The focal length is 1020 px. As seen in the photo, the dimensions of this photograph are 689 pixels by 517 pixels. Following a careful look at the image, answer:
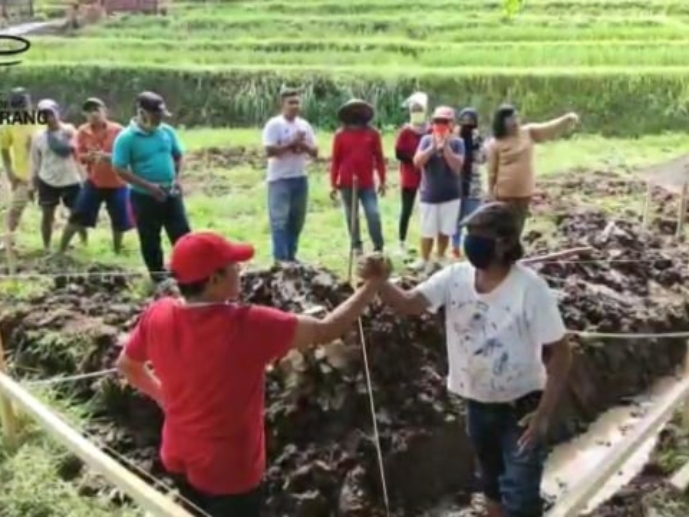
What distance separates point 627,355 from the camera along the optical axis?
7.02 meters

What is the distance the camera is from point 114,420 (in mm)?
5704

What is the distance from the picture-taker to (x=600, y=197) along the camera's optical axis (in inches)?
506

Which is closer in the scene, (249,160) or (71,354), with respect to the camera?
(71,354)

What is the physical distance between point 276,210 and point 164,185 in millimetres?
1066

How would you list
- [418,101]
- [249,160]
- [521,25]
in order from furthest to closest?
[521,25] > [249,160] > [418,101]

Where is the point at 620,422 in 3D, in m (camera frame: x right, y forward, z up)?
(1.80, 6.63, -1.07)

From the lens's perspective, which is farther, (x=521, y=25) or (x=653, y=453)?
(x=521, y=25)

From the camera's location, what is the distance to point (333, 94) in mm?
20109

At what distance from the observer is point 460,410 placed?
5.70 m

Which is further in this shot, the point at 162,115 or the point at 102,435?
the point at 162,115

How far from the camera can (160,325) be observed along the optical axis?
3.28 metres

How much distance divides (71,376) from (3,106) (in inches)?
496

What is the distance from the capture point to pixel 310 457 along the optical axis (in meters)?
5.32

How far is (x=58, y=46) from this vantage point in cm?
2465

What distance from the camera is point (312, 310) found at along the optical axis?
5.71 metres

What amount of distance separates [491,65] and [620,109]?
3551 millimetres

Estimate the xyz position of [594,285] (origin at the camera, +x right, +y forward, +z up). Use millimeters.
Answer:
(1872, 7600, -199)

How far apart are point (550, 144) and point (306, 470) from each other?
528 inches

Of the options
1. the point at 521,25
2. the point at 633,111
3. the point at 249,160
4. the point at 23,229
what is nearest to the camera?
the point at 23,229

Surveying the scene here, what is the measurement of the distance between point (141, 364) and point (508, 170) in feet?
15.0

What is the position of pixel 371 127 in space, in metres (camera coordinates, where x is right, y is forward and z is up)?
(0.21, 8.15, 1.05)

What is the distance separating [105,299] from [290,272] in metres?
1.56
